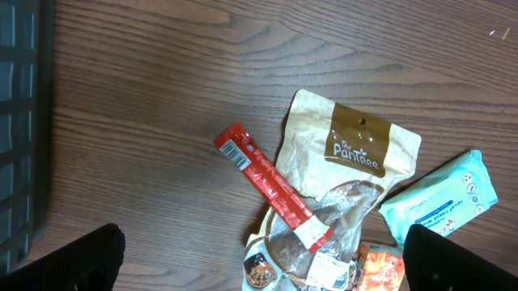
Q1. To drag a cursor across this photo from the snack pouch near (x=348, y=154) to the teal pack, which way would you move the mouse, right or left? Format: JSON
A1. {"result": "right"}

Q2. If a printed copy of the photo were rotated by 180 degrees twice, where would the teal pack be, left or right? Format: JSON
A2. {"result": "right"}

